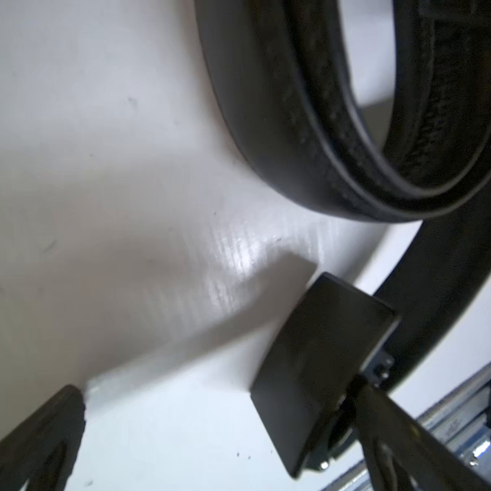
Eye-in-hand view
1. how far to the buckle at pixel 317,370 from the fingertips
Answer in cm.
3.9 cm from the fingertips.
